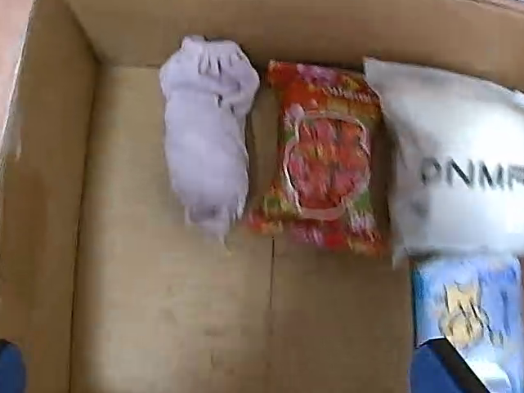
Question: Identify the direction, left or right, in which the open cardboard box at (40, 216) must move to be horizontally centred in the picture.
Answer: right

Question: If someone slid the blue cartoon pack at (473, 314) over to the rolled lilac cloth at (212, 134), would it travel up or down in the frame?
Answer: up

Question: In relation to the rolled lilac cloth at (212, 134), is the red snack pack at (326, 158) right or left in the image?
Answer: right

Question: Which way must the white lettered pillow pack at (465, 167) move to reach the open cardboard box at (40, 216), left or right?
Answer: left

